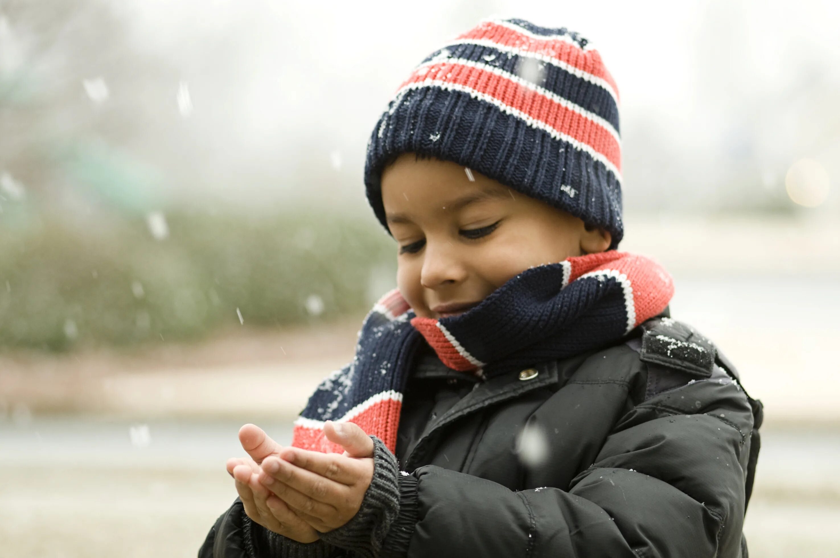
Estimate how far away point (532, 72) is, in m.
1.780
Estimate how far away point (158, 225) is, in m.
9.953
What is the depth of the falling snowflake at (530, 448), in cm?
140.9
